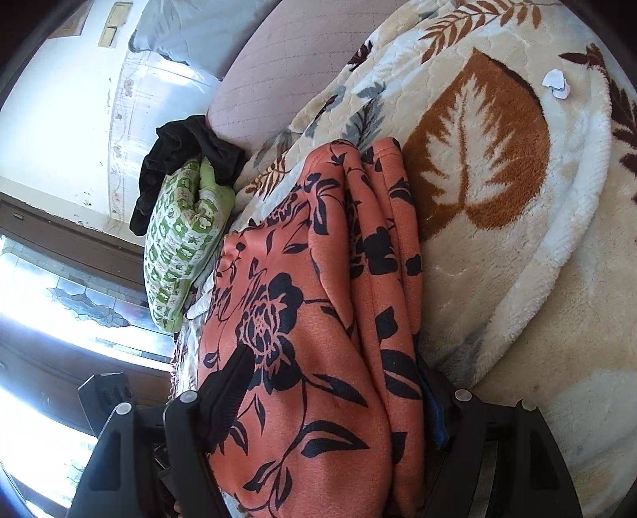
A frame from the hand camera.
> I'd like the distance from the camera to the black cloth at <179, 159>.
0.458 metres
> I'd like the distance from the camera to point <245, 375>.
0.099 metres
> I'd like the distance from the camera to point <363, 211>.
0.124 metres
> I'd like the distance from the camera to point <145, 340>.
0.923 metres
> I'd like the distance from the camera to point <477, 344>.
0.084 metres
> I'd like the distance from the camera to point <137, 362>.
0.854 metres
